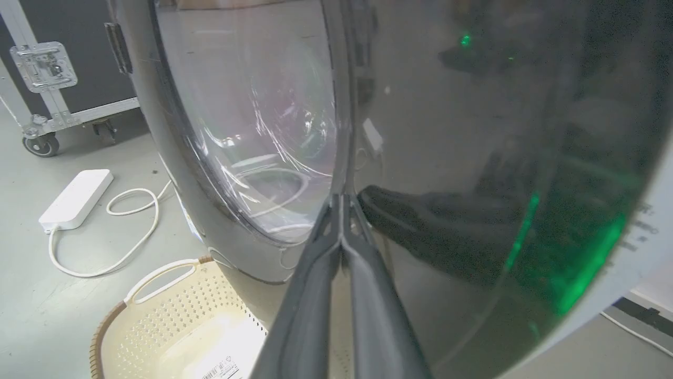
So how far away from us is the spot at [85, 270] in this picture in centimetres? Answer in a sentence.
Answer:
Looking through the camera, the spot at [85, 270] is about 55.9 cm away.
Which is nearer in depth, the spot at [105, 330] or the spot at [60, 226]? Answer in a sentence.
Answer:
Of the spot at [105, 330] and the spot at [60, 226], the lower depth value goes to the spot at [105, 330].
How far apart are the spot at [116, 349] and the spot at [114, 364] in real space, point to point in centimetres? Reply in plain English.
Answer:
Straight-line distance, the spot at [116, 349] to the spot at [114, 364]: 2.1 cm.
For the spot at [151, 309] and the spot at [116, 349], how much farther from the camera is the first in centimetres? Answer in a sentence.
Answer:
Depth-wise, the spot at [151, 309] exceeds the spot at [116, 349] by 5.5 cm.
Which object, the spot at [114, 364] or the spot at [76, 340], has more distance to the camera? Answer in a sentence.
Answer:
Of the spot at [114, 364] and the spot at [76, 340], the one farther from the camera is the spot at [76, 340].
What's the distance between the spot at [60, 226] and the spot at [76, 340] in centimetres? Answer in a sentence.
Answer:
distance from the spot at [60, 226] to the spot at [76, 340] is roughly 35.1 cm
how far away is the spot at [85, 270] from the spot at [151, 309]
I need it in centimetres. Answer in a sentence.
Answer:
The spot at [151, 309] and the spot at [85, 270] are 31.7 cm apart.
